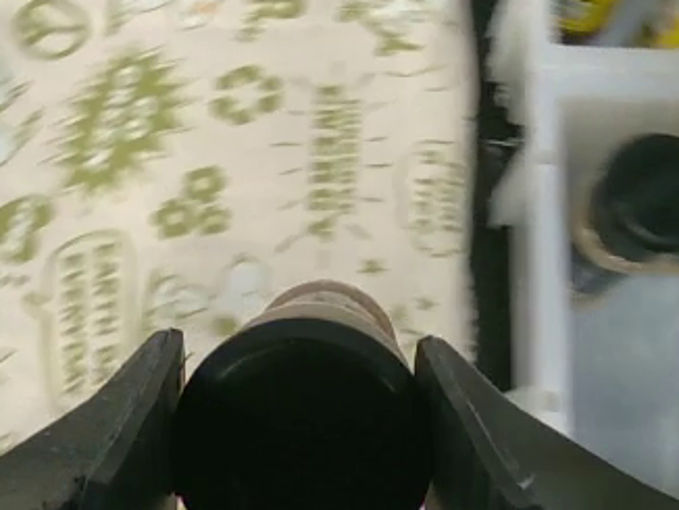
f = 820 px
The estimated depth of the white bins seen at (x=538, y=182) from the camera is 299mm.
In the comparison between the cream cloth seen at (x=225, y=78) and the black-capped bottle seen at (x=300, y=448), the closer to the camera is the black-capped bottle.
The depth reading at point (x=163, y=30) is 370mm.
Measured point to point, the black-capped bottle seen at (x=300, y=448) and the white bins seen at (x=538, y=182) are 198mm apart.
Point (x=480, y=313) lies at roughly 357mm from the camera.
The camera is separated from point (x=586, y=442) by 350mm.
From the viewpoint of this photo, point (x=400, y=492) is 126mm away.
